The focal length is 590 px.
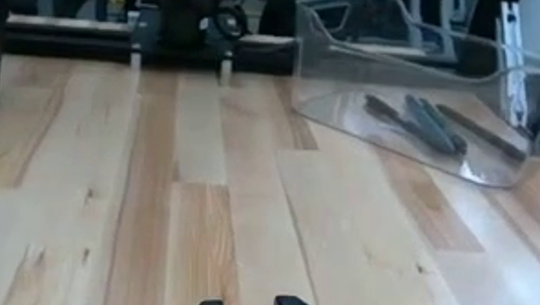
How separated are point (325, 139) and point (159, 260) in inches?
10.17

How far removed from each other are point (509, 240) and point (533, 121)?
0.119m

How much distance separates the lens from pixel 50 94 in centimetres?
57.7

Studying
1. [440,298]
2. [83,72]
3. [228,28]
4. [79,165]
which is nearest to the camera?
[440,298]

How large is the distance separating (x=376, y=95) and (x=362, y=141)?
46mm

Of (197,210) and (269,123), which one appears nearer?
(197,210)

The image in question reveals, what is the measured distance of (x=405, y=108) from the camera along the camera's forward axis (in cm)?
54.7

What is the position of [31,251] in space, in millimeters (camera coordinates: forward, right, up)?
(339, -144, -59)

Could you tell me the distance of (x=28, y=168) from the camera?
43.2 centimetres

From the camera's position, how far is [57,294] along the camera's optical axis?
307 millimetres

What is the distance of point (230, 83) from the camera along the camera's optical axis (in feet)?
2.233

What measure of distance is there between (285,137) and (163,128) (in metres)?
0.113

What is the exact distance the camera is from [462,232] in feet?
1.457

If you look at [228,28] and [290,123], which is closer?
[290,123]

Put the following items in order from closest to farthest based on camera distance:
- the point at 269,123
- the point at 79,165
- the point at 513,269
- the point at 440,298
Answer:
the point at 440,298
the point at 513,269
the point at 79,165
the point at 269,123

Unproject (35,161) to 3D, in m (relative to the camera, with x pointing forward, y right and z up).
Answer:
(0.443, -0.183, -0.006)

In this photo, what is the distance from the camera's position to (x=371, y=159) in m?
0.539

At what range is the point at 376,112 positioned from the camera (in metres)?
0.562

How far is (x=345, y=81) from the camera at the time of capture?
0.573 meters

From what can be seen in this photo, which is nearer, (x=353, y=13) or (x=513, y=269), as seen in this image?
(x=513, y=269)

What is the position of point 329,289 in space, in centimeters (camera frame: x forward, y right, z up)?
(35.3, 3.5, -8.2)

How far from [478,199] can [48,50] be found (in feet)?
1.624

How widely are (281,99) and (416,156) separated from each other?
16.8cm
